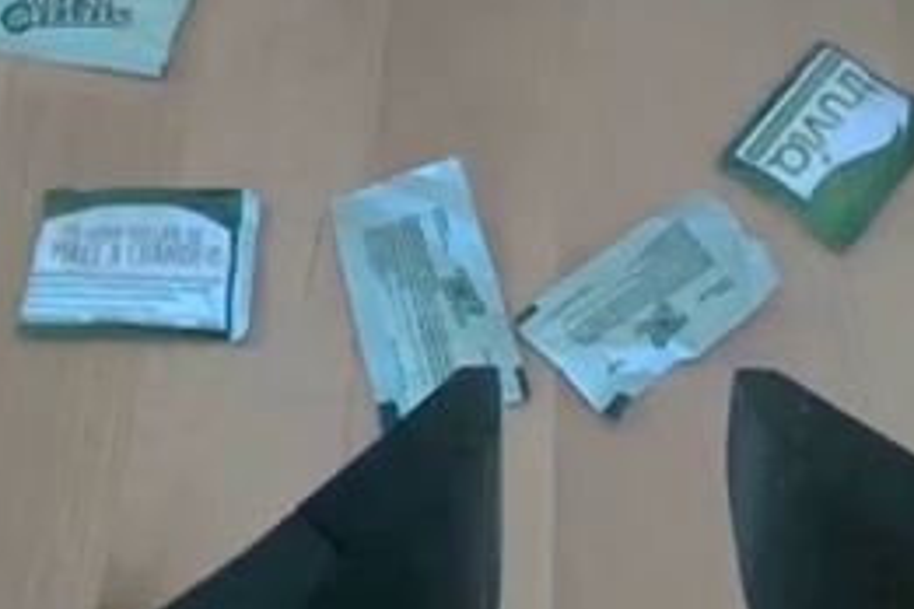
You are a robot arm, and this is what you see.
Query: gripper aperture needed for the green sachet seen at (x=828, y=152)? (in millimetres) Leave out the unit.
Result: 40
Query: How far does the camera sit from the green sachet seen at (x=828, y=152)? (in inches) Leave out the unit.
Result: 11.6
